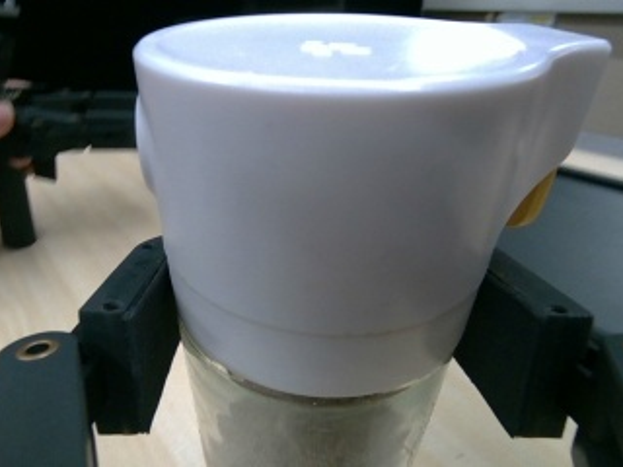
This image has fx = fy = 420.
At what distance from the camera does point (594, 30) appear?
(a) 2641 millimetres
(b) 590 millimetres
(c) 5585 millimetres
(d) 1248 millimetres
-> d
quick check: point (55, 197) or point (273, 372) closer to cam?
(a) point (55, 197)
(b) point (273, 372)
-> b
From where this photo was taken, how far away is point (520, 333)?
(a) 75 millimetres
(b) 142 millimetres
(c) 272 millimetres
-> a
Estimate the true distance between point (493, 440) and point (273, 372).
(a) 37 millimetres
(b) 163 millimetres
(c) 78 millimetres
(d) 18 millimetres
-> b
